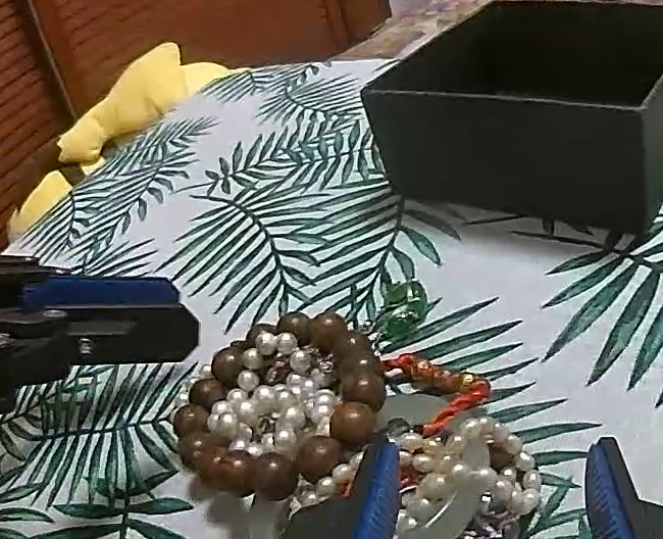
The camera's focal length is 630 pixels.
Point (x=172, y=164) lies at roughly 437 millimetres from the camera.
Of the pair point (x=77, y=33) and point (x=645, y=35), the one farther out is point (x=77, y=33).
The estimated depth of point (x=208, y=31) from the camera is 1190 millimetres.
